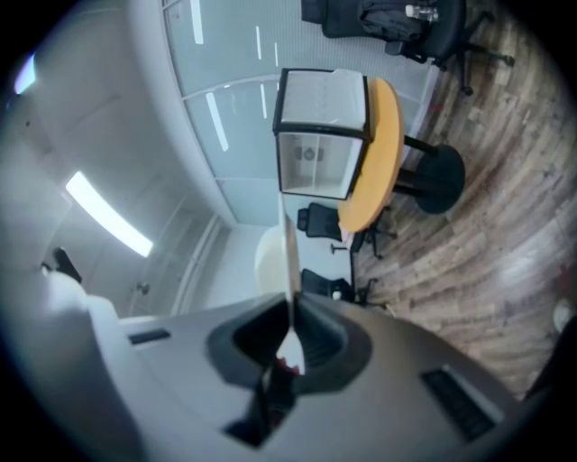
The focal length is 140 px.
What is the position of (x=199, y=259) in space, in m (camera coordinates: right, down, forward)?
(-1.520, 0.524, 1.988)

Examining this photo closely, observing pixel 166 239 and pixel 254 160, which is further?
pixel 166 239

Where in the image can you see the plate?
(291, 239)

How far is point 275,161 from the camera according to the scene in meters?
1.389

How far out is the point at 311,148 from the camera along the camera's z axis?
2.563 feet

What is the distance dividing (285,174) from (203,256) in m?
2.082

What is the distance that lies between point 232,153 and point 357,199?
141.5 centimetres

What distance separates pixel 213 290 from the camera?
210.5 cm

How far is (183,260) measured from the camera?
2.151 metres

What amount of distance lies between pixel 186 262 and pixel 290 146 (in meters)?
2.739

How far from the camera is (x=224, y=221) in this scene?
2622 millimetres

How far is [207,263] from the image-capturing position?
2.347 m

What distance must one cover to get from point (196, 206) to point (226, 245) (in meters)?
0.991

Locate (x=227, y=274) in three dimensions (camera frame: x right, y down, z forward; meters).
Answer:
(-1.139, 0.844, 2.250)

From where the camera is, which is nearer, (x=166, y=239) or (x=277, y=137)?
(x=277, y=137)

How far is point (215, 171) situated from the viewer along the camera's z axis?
1.621m

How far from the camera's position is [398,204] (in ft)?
3.979
